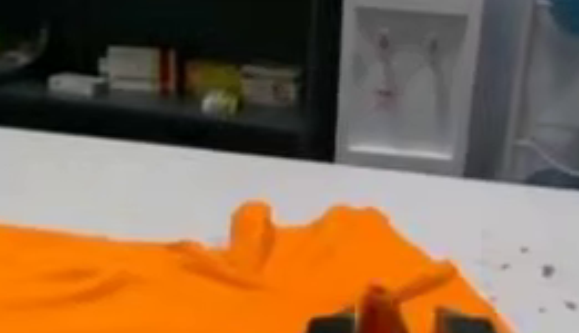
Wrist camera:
Is the spot at pixel (509, 34) at less than 3.4 ft from the camera? Write 1 for yes and 0 for no.
Answer:
0
Tell me the distance between the camera and the spot at pixel (291, 25). Answer in feet. No need to be exact.
Answer:
In camera coordinates, the spot at pixel (291, 25) has a depth of 7 ft.
Is the distance from the camera to the spot at pixel (415, 185) smaller than the distance from the camera to the spot at pixel (245, 225)? Write 1 for yes and 0 for no.
Answer:
0
